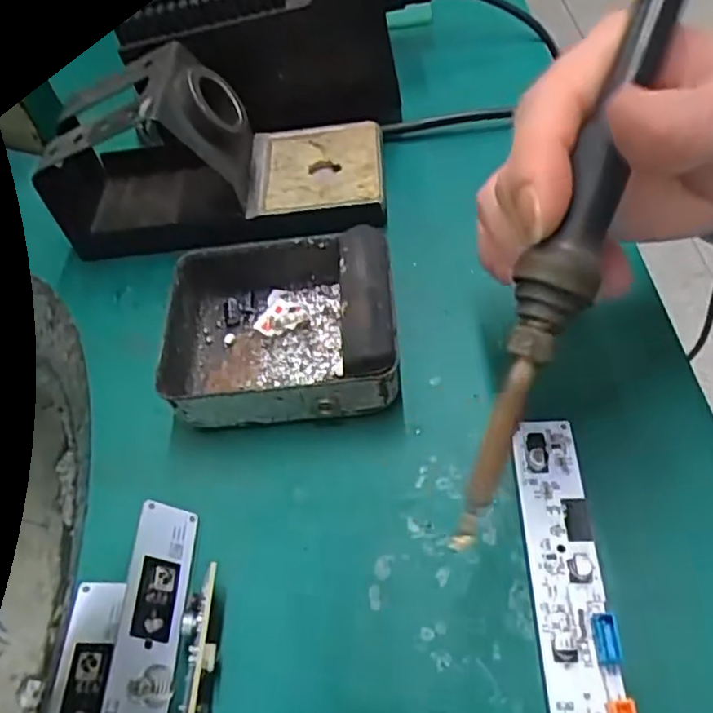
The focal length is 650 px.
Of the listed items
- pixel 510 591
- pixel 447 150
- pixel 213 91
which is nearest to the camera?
pixel 510 591

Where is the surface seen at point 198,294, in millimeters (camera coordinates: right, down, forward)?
(-73, -29, 299)

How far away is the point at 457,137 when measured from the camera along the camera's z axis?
14.16 inches

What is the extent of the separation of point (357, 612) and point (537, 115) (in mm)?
162

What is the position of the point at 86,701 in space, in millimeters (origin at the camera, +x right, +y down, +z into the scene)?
(-84, 107, 200)

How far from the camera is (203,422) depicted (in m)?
0.257

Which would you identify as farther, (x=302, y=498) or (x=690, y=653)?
(x=302, y=498)

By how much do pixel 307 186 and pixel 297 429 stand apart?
5.36 inches

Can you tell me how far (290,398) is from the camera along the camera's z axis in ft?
0.803

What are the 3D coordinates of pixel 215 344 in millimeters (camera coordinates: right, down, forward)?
(-63, -5, 288)

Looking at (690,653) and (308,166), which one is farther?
(308,166)

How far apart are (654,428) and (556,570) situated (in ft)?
0.244

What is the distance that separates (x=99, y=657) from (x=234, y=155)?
0.735ft

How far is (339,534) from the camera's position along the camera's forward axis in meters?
0.229

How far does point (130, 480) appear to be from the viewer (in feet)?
0.823

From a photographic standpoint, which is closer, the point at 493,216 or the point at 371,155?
the point at 493,216

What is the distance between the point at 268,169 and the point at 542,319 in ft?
0.693

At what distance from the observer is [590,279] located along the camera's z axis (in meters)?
0.168

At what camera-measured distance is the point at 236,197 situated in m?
0.308

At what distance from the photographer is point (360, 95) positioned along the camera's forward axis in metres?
0.360

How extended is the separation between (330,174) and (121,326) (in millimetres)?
131

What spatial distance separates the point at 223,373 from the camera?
0.279 metres

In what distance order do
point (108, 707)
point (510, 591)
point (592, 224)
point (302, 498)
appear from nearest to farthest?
1. point (592, 224)
2. point (108, 707)
3. point (510, 591)
4. point (302, 498)
